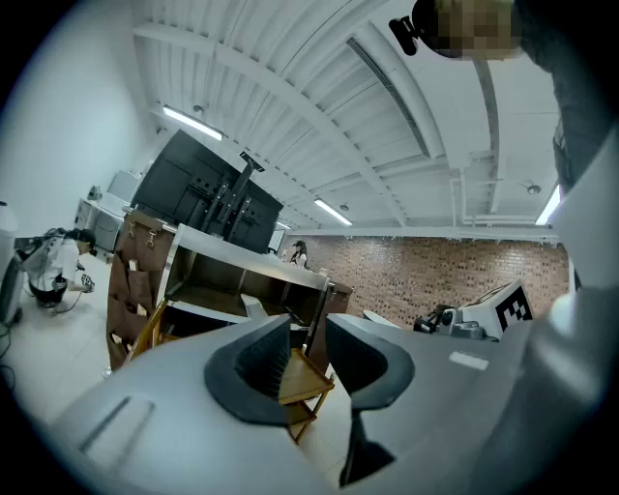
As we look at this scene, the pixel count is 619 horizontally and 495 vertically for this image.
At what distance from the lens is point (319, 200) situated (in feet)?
9.807

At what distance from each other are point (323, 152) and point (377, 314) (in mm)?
3451

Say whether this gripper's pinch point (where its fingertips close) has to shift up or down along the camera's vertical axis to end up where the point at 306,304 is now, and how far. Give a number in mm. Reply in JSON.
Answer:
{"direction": "down", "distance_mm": 312}

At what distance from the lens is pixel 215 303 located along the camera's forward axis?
0.614 meters

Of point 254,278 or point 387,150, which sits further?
point 387,150

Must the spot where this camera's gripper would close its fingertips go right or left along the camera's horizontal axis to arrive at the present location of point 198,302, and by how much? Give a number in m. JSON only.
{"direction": "left", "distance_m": 0.507}

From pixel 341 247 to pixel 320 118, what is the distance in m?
3.587

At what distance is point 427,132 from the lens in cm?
88.8

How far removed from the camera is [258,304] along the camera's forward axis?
0.720 meters

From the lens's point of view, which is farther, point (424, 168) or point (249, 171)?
point (424, 168)

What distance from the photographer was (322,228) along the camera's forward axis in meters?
5.513

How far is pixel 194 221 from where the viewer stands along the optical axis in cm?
87.5

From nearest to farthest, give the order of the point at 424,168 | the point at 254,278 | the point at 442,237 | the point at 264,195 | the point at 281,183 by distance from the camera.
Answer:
the point at 254,278 → the point at 264,195 → the point at 424,168 → the point at 442,237 → the point at 281,183

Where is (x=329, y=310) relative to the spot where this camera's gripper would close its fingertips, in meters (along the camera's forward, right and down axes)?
(0.721, 0.111, 0.343)

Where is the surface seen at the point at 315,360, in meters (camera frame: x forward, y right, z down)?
(0.794, 0.040, 0.739)

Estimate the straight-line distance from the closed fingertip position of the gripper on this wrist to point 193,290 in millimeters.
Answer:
837

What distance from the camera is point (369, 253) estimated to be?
3704mm

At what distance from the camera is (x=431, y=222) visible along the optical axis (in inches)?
108.16

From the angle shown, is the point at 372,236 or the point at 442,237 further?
the point at 372,236

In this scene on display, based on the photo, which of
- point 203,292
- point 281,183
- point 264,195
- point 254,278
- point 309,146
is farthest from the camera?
point 281,183

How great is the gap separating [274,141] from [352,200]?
2.161m

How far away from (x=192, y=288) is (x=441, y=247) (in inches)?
150.30

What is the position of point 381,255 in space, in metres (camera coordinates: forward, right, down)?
(3.429, 1.802, 0.262)

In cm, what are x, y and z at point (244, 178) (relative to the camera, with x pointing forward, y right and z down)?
(105.6, -52.4, -53.9)

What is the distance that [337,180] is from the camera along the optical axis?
2.860m

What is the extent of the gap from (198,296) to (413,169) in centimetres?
289.0

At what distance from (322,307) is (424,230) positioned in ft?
10.826
